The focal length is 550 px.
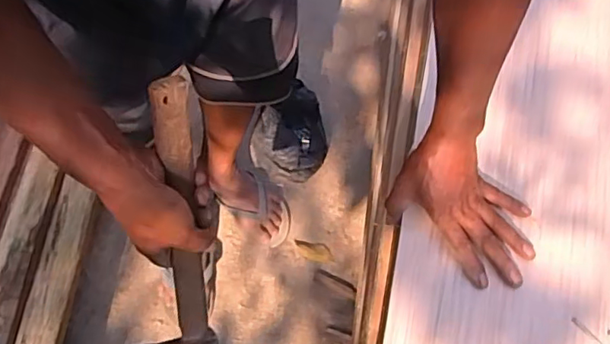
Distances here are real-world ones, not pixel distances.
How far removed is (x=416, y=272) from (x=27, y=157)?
2.636 ft

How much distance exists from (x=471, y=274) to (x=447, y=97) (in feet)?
0.630

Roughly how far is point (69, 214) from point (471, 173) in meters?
0.753

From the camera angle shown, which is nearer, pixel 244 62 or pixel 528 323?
pixel 528 323

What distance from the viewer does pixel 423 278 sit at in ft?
1.927

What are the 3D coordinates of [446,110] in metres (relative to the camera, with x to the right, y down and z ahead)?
(0.140, -0.060, 0.543)

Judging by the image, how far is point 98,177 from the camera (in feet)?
1.465

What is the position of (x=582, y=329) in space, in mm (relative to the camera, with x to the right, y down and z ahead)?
(293, 166, 563)

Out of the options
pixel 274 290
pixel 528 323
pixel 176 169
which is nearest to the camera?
pixel 176 169

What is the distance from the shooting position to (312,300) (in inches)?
44.69

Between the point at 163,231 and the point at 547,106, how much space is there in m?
0.504

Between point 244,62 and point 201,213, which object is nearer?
point 201,213

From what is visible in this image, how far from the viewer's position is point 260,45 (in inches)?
31.21

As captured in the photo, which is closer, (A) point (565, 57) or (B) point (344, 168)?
(A) point (565, 57)

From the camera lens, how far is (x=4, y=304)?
36.69 inches

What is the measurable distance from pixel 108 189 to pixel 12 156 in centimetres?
71.5

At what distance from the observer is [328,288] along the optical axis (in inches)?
45.05

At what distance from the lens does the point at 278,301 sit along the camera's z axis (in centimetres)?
113.3

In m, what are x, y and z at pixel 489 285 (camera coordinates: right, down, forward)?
(0.199, 0.122, 0.581)

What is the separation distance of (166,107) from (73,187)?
2.150 ft

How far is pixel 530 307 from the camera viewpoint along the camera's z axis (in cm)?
57.1

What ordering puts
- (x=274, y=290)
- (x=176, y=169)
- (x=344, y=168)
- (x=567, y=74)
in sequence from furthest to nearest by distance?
(x=344, y=168), (x=274, y=290), (x=567, y=74), (x=176, y=169)

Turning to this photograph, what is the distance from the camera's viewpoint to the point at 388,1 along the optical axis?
1474 millimetres
